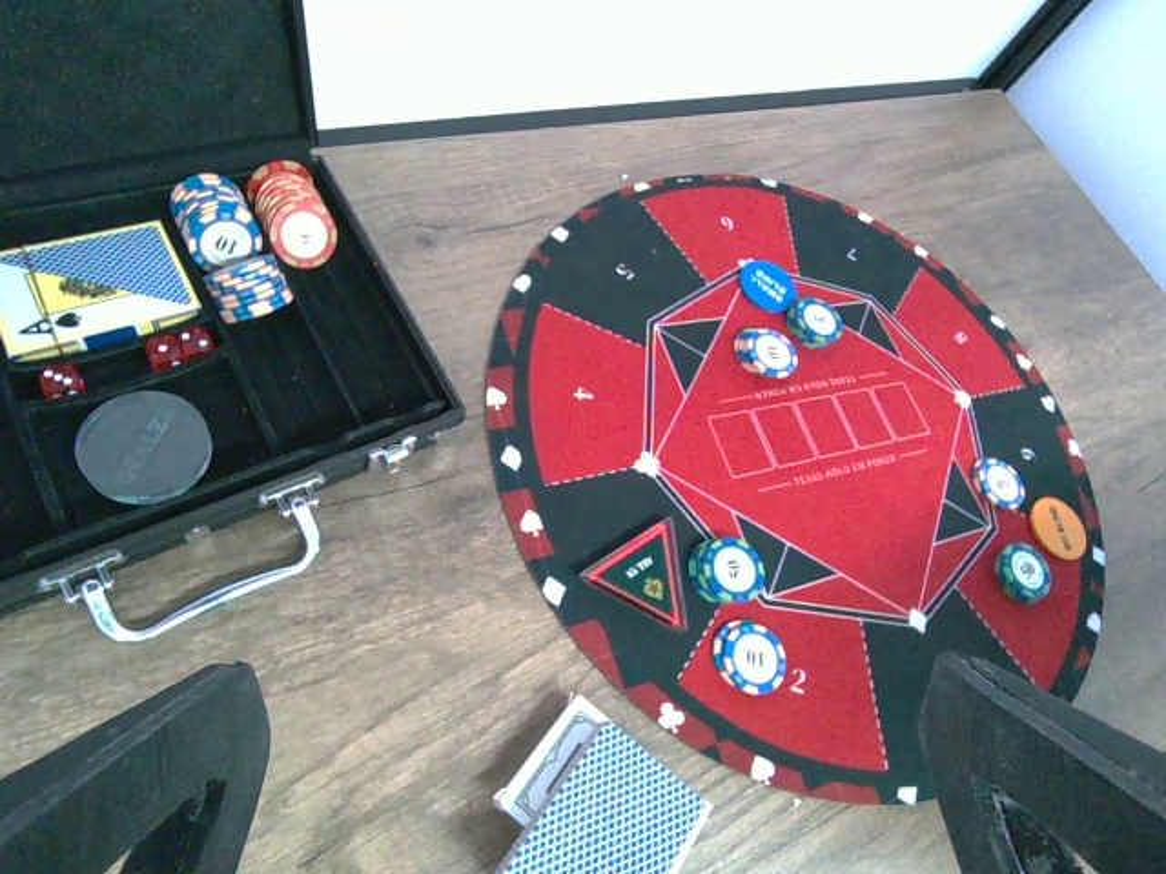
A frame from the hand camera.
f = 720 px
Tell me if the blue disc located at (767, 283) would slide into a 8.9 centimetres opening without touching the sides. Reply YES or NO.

YES

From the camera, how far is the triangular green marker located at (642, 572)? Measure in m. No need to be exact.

Approximately 0.42 metres.

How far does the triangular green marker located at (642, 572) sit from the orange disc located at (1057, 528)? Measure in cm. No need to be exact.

My estimate is 34 centimetres.

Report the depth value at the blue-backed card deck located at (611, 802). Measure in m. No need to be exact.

Looks like 0.33 metres.

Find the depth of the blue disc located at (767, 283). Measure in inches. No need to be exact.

Somewhere near 22 inches.

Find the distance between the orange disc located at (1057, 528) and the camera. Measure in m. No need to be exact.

Estimated at 0.54 metres.

